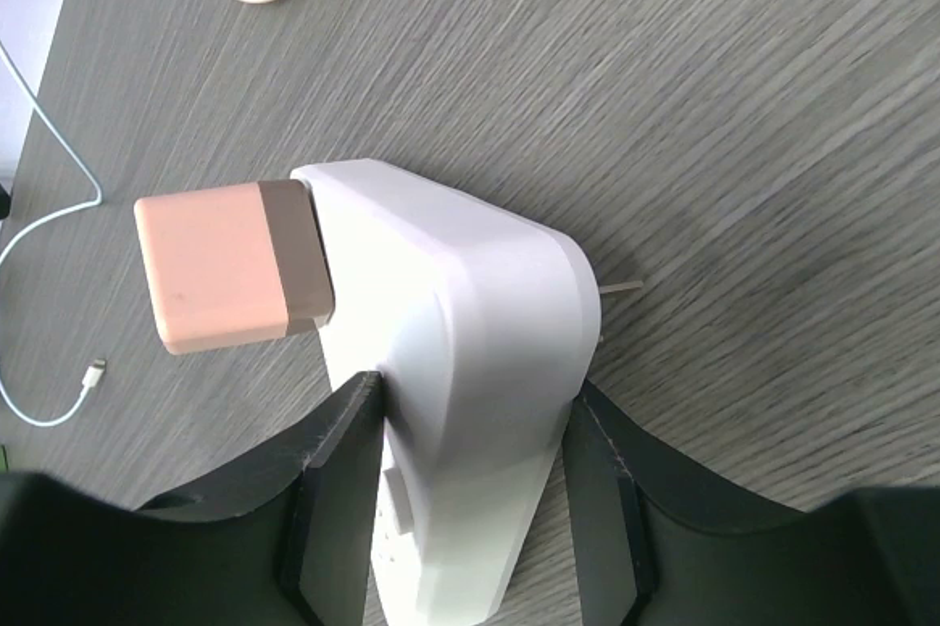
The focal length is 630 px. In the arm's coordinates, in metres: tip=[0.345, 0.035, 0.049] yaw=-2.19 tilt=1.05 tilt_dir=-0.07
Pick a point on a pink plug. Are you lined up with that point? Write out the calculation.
Pink plug: pixel (228, 268)
Spot straight below the gripper: (475, 394)
Offset right in the image: about -0.060 m
Offset up in the image: about 0.029 m
Image right, in the arm's axes = (cos(yaw), sin(yaw)) = (cos(-2.19), sin(-2.19)) = (-0.580, -0.814)
Image up, in the arm's axes = (-sin(yaw), cos(yaw)) = (0.814, -0.580)
Move = offset right * image right + offset up * image up = -0.060 * (-0.580, -0.814) + 0.029 * (0.814, -0.580) = (0.058, 0.032) m
Target = tip + move = (0.345, 0.035) + (0.058, 0.032) = (0.403, 0.067) m
Length of the move = sqrt(0.058^2 + 0.032^2) = 0.066 m
Lined up (within 0.02 m)? 0.066 >= 0.02, so no
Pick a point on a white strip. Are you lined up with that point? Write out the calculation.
White strip: pixel (453, 336)
Spot straight below the gripper: (475, 394)
Offset right in the image: about 0.025 m, ignoring height (the point only appears left of the landing spot because of the viewpoint)
Offset up in the image: about 0.017 m
Image right, in the arm's axes = (cos(yaw), sin(yaw)) = (cos(-2.19), sin(-2.19)) = (-0.580, -0.814)
Image up, in the arm's axes = (-sin(yaw), cos(yaw)) = (0.814, -0.580)
Move = offset right * image right + offset up * image up = 0.025 * (-0.580, -0.814) + 0.017 * (0.814, -0.580) = (-0.001, -0.030) m
Target = tip + move = (0.345, 0.035) + (-0.001, -0.030) = (0.344, 0.005) m
Length of the move = sqrt((-0.001)^2 + (-0.030)^2) = 0.030 m
Lined up (within 0.02 m)? 0.030 >= 0.02, so no
